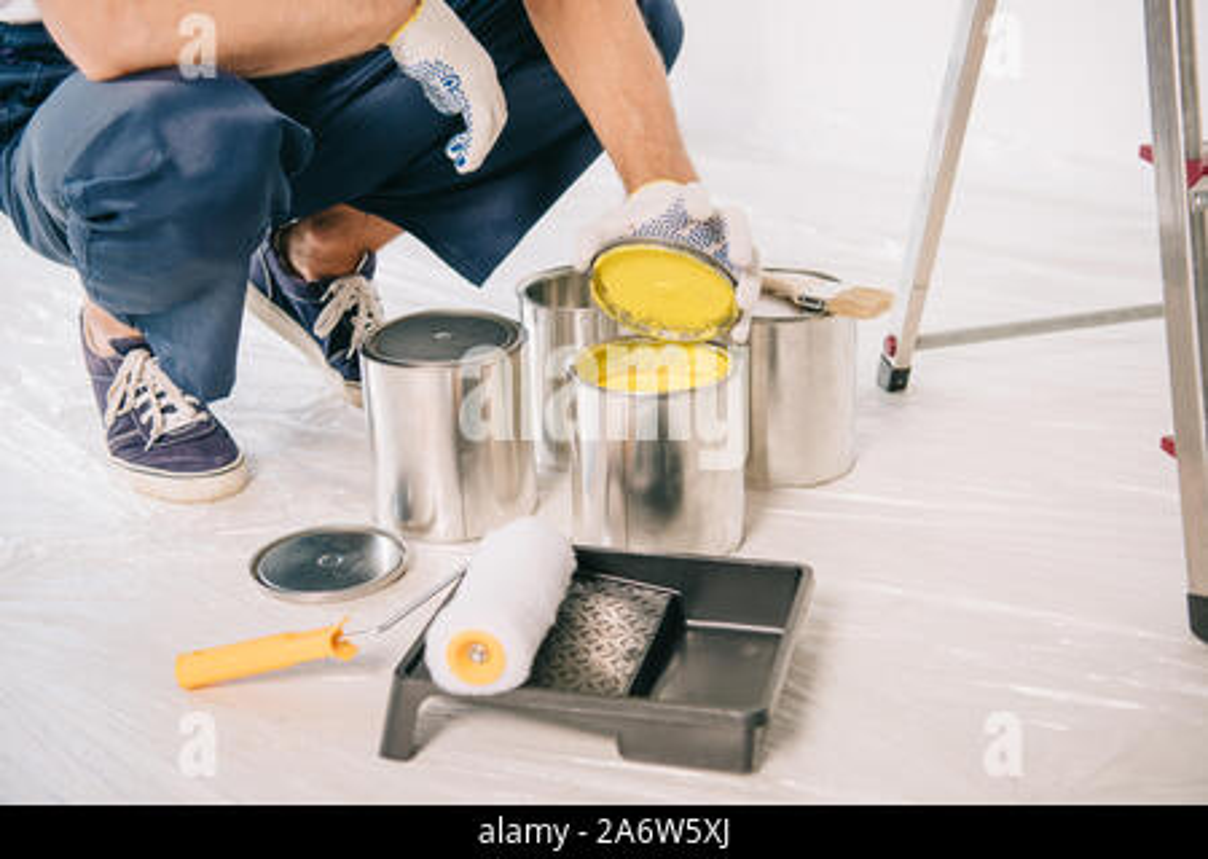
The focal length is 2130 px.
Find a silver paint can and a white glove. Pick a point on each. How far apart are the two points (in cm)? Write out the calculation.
Silver paint can: pixel (449, 425), depth ≈ 204.1 cm
White glove: pixel (685, 232), depth ≈ 200.7 cm
Difference across the image ≈ 28.9 cm
Depth difference = 204.1 - 200.7 = 3.4 cm
Total distance = √(difference across the image² + depth difference²) = √(28.9² + 3.4²) = 29.1 cm
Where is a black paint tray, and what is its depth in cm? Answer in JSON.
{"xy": [661, 667], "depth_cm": 185.5}
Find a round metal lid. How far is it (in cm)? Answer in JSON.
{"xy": [328, 565], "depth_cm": 203.4}
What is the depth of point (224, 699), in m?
1.84
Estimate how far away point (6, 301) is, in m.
2.73
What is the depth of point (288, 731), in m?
1.80
